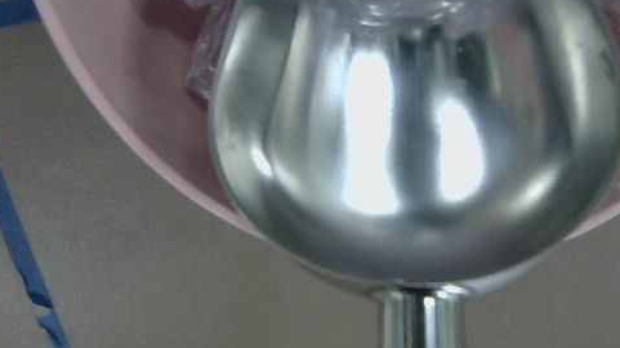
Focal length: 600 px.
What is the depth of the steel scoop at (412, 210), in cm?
13.2
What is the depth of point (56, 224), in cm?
26.3
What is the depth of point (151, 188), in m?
0.259
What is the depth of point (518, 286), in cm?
28.4
